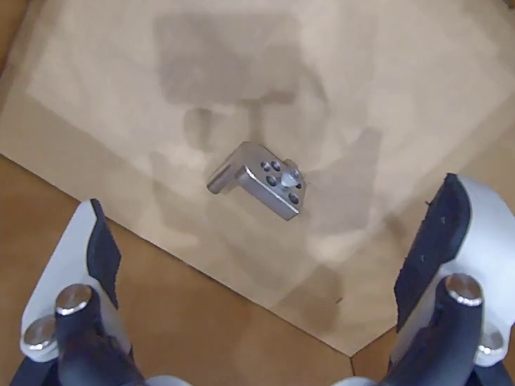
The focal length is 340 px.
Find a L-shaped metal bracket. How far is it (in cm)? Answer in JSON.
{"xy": [260, 180], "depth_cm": 16.4}
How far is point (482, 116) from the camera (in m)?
0.170
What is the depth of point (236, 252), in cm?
21.0
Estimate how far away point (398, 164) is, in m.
0.184
